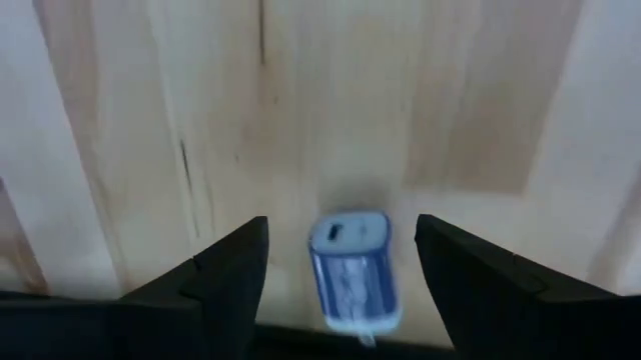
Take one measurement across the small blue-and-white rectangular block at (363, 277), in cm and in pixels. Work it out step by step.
True span: about 3.1 cm
Edge pixels: (317, 283), (392, 274)
Span in pixels = sqrt((392 - 317)^2 + (283 - 274)^2) = 76 px
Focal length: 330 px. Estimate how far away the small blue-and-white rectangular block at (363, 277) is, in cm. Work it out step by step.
Depth = focal length * true span / span in pixels = 330 * 3.1 / 76 = 13.5 cm
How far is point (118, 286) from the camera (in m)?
0.20
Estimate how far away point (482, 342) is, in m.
0.07
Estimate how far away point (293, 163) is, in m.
0.15
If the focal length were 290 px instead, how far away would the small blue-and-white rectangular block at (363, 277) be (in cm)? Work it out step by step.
Depth = focal length * true span / span in pixels = 290 * 3.1 / 76 = 11.8 cm
